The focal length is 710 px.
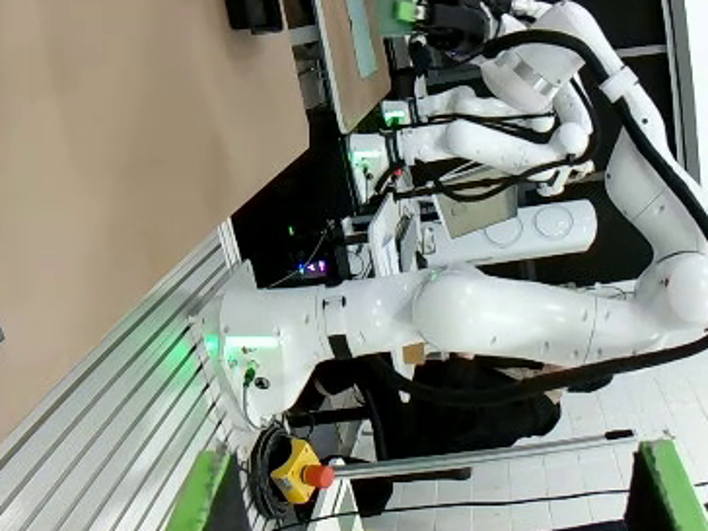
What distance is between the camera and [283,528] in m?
1.03

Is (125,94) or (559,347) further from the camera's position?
(559,347)

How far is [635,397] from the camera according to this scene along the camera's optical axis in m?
3.96

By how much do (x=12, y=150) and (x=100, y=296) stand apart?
0.13m

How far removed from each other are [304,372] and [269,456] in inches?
6.24

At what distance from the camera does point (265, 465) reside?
1.05 m

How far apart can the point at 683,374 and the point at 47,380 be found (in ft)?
14.15

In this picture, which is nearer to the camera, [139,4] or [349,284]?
[139,4]

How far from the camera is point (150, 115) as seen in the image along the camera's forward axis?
0.59 meters

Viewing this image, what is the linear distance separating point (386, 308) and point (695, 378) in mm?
3669

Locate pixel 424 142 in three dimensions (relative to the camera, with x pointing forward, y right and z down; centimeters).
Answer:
(208.8, 20.9, -36.8)

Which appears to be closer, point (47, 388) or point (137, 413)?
point (47, 388)

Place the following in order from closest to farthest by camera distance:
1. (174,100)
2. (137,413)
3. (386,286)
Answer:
(174,100) < (137,413) < (386,286)

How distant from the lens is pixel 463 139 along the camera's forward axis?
2071 millimetres

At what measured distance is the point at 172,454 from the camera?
0.83 m

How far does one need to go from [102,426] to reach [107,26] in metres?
0.40

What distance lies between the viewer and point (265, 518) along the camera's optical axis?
1.04 m

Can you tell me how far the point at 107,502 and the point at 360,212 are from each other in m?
1.47

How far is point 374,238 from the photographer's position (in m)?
2.11

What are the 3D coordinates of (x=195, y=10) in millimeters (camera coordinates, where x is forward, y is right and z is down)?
(710, -174, -270)

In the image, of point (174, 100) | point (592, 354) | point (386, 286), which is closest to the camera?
point (174, 100)

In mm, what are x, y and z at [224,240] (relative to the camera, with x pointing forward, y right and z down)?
(1078, -200, -39)

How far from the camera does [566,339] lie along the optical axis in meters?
0.88
